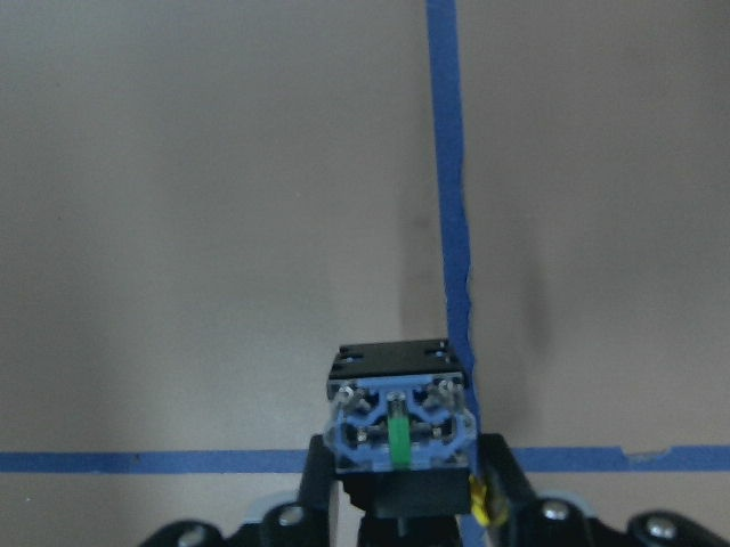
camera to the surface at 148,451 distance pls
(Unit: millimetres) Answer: From the lens, the surface at 148,451 is about 219 millimetres away.
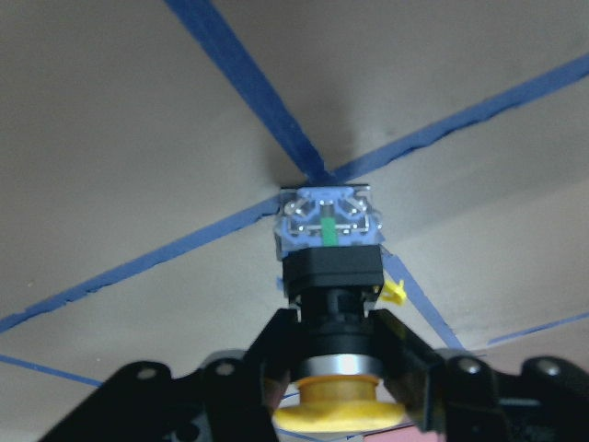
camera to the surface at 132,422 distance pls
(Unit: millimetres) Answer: From the lens, the surface at 132,422 is about 90 millimetres away.
